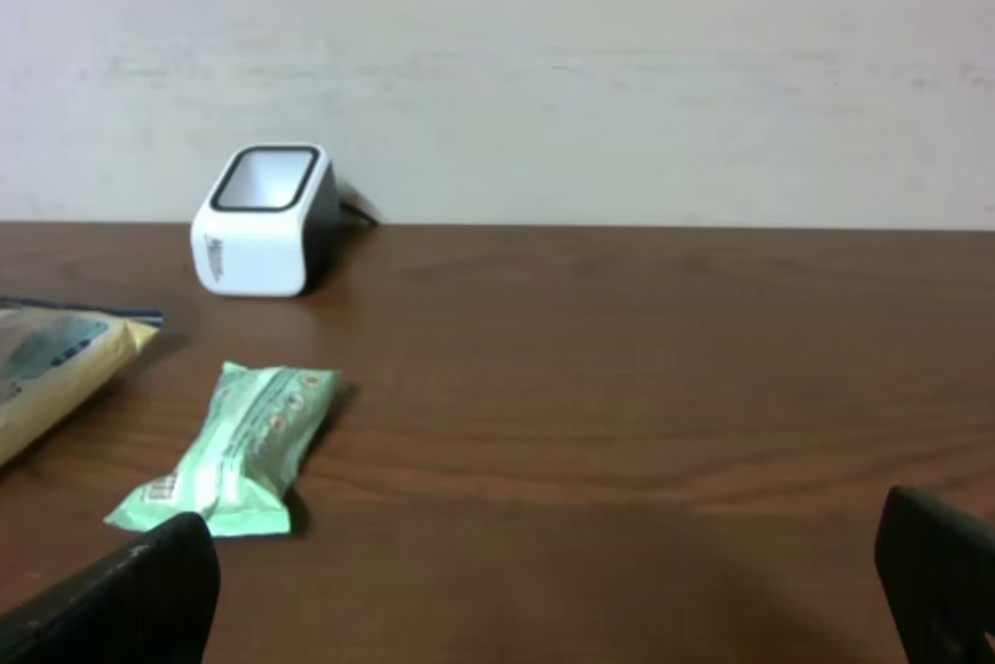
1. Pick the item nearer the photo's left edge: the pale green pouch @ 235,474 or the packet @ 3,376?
the packet
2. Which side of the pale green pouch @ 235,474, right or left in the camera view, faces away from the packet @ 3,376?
right
